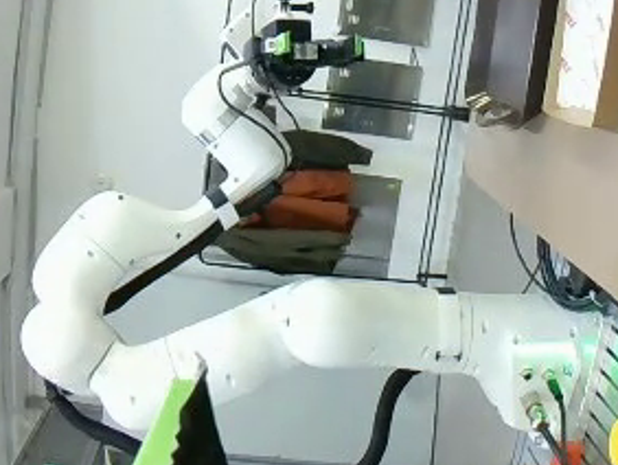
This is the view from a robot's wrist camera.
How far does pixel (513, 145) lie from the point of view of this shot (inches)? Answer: Pixel (513, 145) sits about 36.2 inches away.
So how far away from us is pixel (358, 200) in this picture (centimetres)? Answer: Its depth is about 453.7 centimetres.
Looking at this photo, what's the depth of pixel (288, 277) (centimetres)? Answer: I'd estimate 448.6 centimetres.
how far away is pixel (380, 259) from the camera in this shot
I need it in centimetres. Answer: Looks like 458.8 centimetres.
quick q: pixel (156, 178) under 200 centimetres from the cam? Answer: no
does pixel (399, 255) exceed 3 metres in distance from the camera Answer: yes
